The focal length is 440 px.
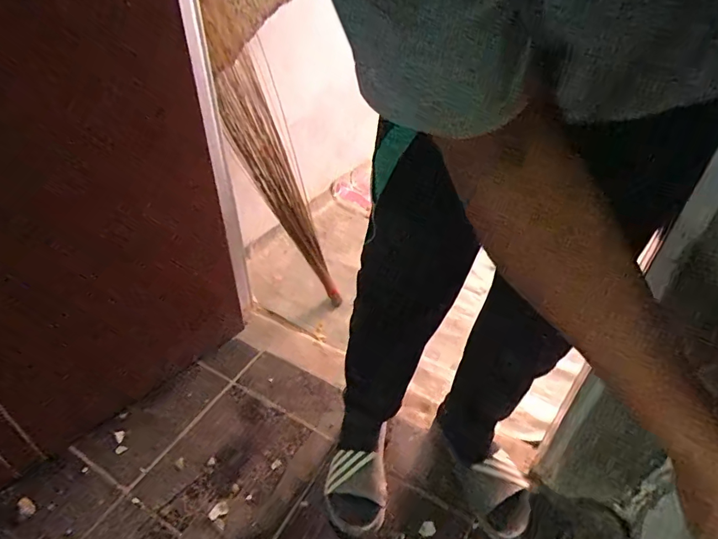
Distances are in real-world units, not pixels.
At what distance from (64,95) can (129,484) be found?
803mm

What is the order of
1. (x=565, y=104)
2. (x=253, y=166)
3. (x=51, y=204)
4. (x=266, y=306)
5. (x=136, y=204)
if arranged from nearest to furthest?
1. (x=565, y=104)
2. (x=51, y=204)
3. (x=136, y=204)
4. (x=253, y=166)
5. (x=266, y=306)

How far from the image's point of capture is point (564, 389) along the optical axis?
1.055 m

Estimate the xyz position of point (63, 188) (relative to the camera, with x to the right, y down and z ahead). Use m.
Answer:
(-0.323, -0.088, 0.479)

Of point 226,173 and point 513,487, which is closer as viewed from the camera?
point 513,487

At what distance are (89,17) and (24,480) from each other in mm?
876

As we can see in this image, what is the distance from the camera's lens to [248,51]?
3.779 feet

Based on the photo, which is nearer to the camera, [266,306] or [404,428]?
[404,428]

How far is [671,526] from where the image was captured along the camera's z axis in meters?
0.716

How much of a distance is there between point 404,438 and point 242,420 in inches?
15.09

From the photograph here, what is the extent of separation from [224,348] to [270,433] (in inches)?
11.81

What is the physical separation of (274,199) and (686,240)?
37.50 inches

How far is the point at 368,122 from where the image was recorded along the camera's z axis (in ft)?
6.751

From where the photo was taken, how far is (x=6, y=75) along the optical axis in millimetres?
297

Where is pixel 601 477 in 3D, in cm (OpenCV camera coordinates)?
(45.7, 39.1, 82.6)

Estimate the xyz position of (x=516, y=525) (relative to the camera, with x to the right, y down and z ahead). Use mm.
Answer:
(309, 504, 864)

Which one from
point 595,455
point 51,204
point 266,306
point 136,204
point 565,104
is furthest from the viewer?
point 266,306

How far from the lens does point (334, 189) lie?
187.0cm

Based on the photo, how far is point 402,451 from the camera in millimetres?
993

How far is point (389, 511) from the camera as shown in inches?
34.29

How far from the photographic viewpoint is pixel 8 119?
1.057 ft

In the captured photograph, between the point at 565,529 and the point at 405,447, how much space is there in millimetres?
346

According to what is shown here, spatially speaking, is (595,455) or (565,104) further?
(595,455)
